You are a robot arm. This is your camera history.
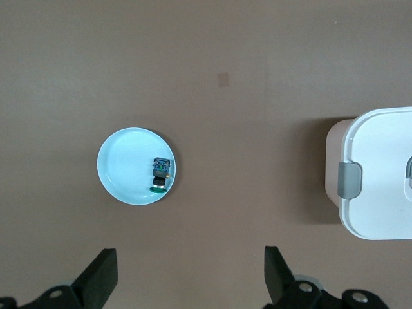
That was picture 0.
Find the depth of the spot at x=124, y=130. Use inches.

Approximately 22.1 inches

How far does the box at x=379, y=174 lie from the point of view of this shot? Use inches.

Approximately 16.7 inches

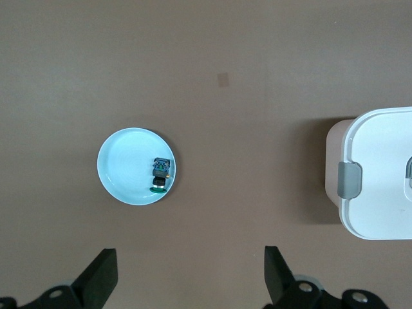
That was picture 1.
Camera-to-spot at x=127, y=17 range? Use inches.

Approximately 21.2 inches

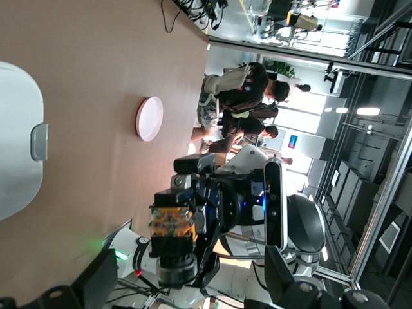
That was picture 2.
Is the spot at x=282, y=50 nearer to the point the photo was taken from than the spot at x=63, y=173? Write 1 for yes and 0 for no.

0

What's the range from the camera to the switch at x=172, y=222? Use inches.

Approximately 10.3 inches

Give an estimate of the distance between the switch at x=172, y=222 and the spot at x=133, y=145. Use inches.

Approximately 30.9 inches

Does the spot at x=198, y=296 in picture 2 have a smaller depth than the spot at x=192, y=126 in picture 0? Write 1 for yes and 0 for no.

0

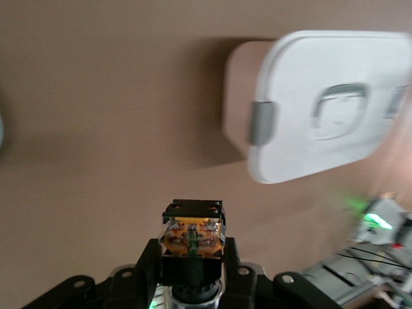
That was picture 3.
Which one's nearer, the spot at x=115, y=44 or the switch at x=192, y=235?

The switch at x=192, y=235

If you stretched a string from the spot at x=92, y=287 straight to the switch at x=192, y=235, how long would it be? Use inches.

Approximately 2.1 inches

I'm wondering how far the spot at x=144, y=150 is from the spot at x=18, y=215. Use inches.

Approximately 9.0 inches

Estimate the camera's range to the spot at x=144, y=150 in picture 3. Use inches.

Approximately 17.9 inches

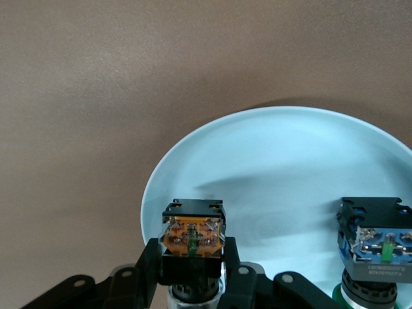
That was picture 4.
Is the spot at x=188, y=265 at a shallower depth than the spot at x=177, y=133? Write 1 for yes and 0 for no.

1

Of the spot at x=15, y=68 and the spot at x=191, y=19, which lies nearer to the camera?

The spot at x=191, y=19

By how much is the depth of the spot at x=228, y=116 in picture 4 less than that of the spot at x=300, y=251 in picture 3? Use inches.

30.7 inches

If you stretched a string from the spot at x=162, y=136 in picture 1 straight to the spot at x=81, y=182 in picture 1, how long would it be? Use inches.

Approximately 9.2 inches

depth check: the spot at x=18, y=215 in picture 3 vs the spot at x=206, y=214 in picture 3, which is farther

The spot at x=18, y=215 in picture 3

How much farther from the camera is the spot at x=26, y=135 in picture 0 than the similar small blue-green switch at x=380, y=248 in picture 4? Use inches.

18.1 inches

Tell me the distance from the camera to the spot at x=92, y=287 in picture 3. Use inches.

Approximately 4.3 inches

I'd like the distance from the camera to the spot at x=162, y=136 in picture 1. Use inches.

Approximately 22.9 inches

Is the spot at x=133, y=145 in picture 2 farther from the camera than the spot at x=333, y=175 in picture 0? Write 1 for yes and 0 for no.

1

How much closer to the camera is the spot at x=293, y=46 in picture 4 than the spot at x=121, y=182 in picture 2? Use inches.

33.6 inches

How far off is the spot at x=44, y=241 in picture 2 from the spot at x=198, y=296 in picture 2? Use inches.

Approximately 20.6 inches

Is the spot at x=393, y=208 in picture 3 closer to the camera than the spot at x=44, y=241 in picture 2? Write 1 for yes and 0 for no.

0

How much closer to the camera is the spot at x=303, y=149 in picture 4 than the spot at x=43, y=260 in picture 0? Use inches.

19.9 inches

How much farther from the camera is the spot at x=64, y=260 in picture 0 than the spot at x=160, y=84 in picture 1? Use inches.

3.4 inches

